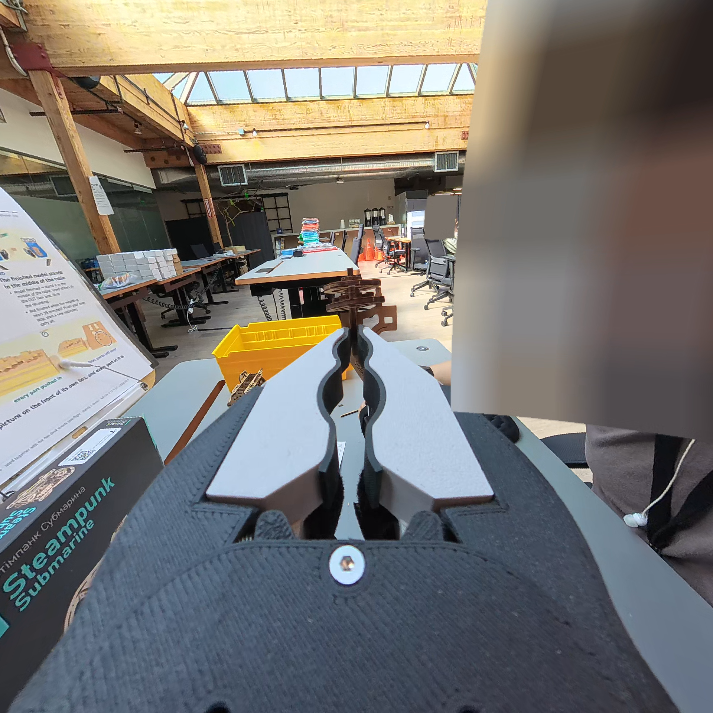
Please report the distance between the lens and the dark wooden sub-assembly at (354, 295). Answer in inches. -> Looks like 5.7 in.
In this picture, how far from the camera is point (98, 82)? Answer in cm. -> The depth is 368.3 cm.
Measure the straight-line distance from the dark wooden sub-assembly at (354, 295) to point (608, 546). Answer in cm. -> approx 39.3 cm
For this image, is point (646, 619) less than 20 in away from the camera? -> yes
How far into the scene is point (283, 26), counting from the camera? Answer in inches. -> 131.2 in.
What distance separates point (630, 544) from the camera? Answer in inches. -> Its depth is about 12.4 in.
